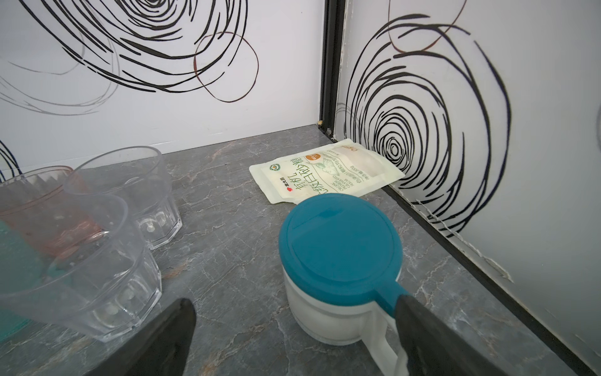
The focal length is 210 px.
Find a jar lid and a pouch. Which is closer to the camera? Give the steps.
Jar lid: at (338, 240), depth ~ 14.4 cm
Pouch: at (325, 172), depth ~ 33.2 cm
Compare the depths: 14.4 < 33.2
Closer to the camera: jar lid
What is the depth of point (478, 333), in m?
0.171
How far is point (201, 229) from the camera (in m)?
0.268
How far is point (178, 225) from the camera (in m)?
0.272
